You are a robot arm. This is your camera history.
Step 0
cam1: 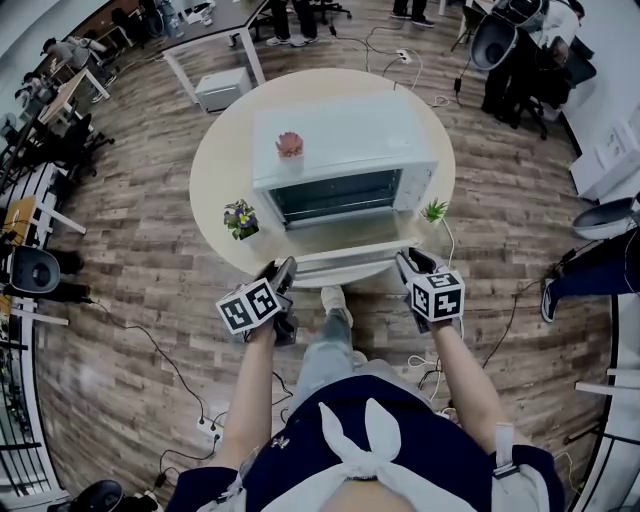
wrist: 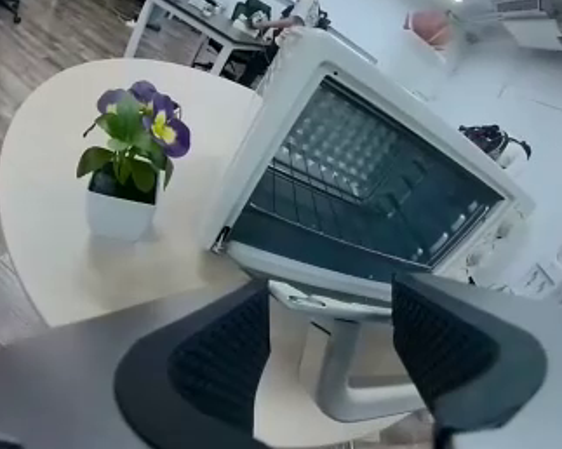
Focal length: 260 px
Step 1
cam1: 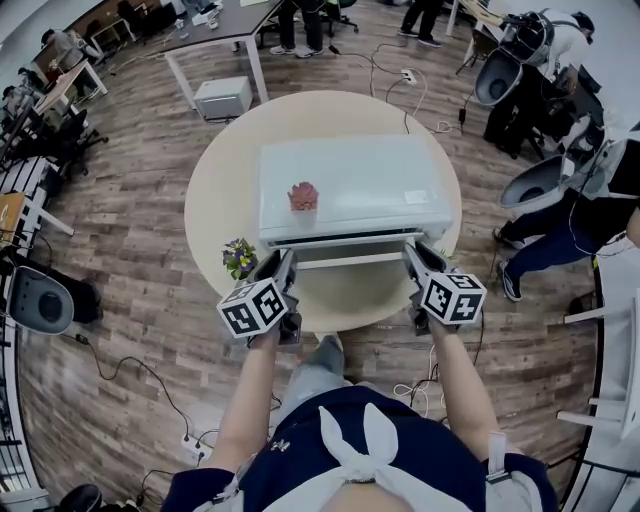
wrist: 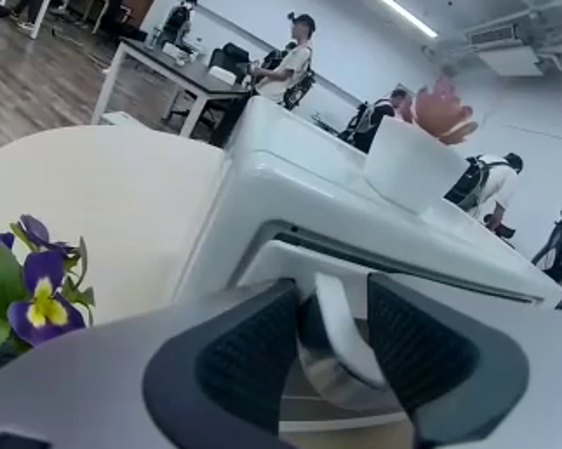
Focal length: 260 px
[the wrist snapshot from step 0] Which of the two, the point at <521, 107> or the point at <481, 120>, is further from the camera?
point at <481, 120>
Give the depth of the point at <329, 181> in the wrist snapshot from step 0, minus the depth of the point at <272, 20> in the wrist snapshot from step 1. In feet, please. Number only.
-10.4
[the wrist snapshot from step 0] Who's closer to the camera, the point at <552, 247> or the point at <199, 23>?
point at <199, 23>
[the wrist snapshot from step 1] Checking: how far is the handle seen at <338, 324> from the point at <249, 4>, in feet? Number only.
17.1
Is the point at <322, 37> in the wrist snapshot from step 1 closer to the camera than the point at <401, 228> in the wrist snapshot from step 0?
no
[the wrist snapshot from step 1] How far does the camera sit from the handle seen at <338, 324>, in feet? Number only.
0.4
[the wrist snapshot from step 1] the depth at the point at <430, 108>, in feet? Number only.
0.4
